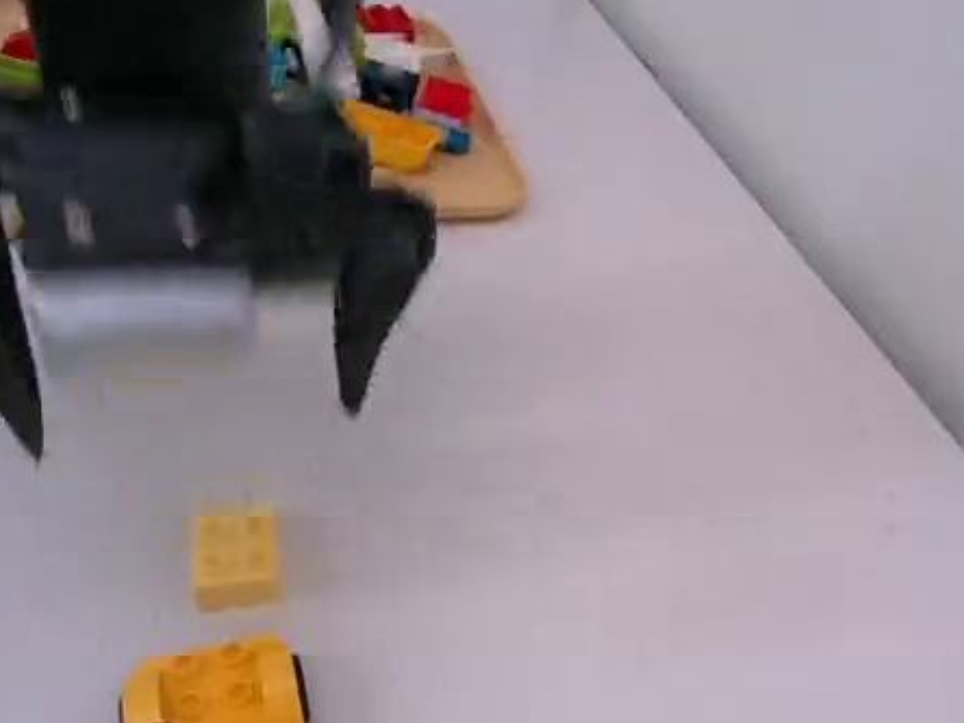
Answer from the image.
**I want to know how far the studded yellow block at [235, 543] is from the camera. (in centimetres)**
34.6 centimetres

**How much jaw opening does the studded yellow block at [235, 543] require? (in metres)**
0.034 metres

